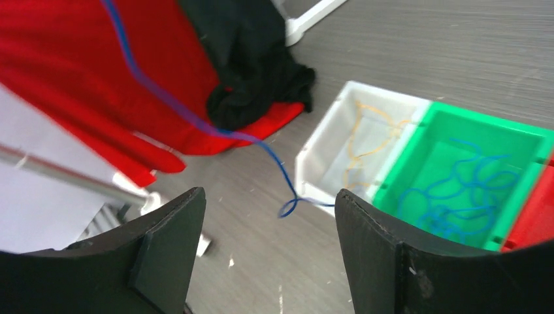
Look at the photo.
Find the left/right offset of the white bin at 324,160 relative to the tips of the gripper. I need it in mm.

82 mm right

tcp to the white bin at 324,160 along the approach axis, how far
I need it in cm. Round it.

20 cm

